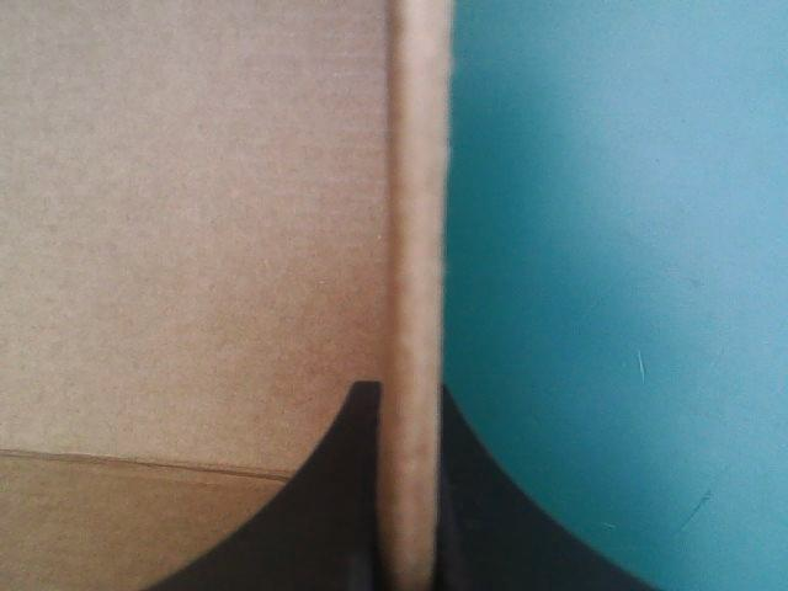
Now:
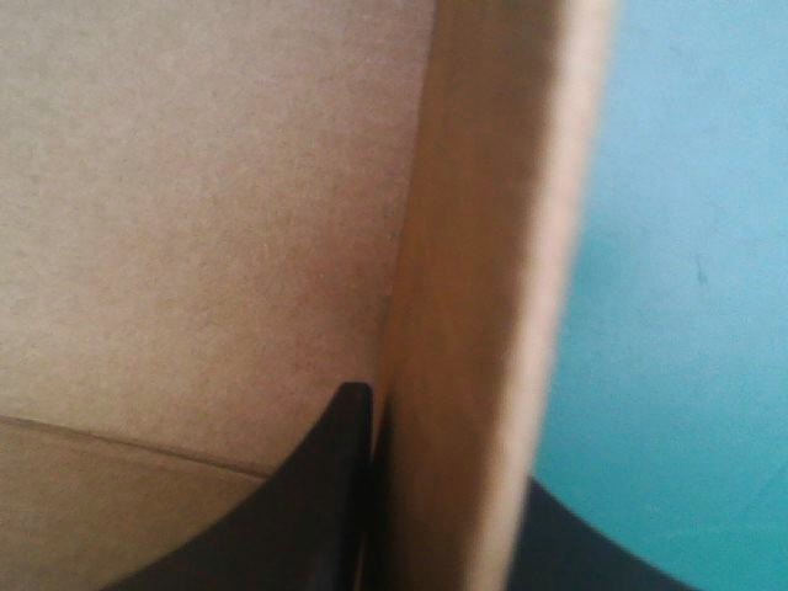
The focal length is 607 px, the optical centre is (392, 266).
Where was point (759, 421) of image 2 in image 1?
[683, 474]
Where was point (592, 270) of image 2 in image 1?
[576, 354]
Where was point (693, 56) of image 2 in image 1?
[637, 241]
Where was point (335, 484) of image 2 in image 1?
on the gripper
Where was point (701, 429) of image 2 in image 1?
[643, 472]
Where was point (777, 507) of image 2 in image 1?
[699, 543]
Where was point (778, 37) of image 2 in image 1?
[686, 237]
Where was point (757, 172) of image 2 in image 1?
[676, 310]
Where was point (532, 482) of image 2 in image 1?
on the gripper
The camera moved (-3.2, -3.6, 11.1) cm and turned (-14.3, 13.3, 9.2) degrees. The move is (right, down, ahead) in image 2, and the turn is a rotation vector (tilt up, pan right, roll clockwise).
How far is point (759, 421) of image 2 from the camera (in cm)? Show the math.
In image 1: (683, 474)
Lens distortion: small
With the camera's turn undone = (683, 474) rotated by (14.3, -13.3, -9.2) degrees = (530, 273)
Shift in x = 530 - 759 = -229 px
Pixels from centre = 530 - 392 = 138 px
Depth = (focal length × move right - pixels from centre × move ahead) / shift = (607 × (-3.2) - 138 × 11.1) / (-229) = (-1942.4 - 1531.8) / (-229) = -3474.2 / (-229) = 15.2 cm
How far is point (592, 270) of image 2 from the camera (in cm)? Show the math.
In image 1: (576, 354)
Lens distortion: small
With the camera's turn undone = (576, 354) rotated by (14.3, -13.3, -9.2) degrees = (429, 183)
Shift in x = 429 - 592 = -163 px
Pixels from centre = 429 - 392 = 37 px
Depth = (focal length × move right - pixels from centre × move ahead) / shift = (607 × (-3.2) - 37 × 11.1) / (-163) = (-1942.4 - 410.7) / (-163) = -2353.1 / (-163) = 14.4 cm
